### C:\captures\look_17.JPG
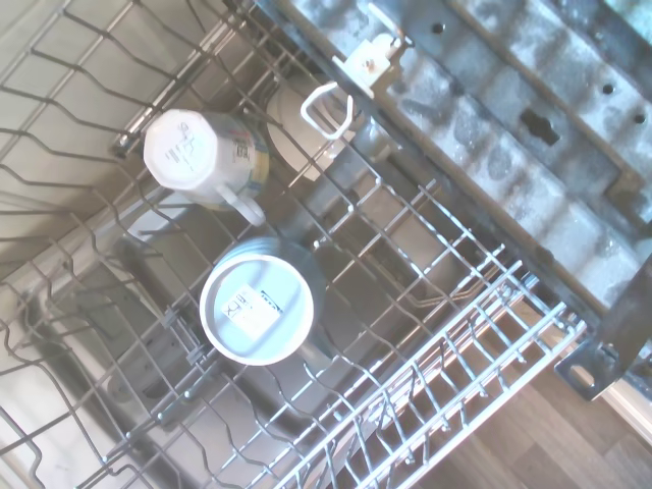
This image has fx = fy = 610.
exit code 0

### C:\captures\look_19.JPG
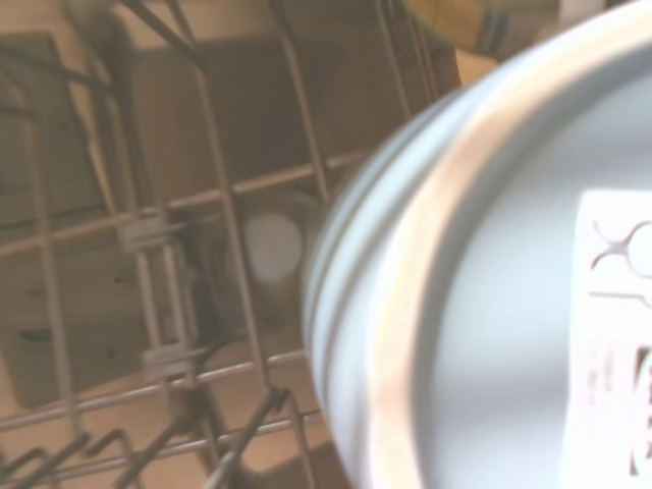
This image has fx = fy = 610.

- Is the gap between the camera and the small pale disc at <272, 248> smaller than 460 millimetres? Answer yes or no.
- Yes.
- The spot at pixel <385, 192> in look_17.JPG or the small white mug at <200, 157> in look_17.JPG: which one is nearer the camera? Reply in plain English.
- The small white mug at <200, 157> in look_17.JPG sits closer.
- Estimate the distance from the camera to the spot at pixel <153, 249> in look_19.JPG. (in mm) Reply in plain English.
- Its depth is about 205 millimetres.
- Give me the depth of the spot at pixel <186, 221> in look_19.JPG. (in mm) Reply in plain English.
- It's 209 millimetres away.
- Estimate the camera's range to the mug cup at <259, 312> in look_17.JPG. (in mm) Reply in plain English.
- Somewhere near 406 millimetres.
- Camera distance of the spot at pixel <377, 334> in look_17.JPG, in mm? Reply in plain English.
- Maybe 525 millimetres.
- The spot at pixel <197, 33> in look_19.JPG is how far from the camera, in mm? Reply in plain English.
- Close to 209 millimetres.
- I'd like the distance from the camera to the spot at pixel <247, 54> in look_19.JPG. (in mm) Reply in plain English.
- Around 210 millimetres.
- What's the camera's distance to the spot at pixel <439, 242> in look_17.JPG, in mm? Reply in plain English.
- I'd say 517 millimetres.
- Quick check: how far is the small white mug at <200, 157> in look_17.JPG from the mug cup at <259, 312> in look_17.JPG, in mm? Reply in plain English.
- That's roughly 121 millimetres.
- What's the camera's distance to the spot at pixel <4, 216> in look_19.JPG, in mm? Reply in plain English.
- Approximately 229 millimetres.
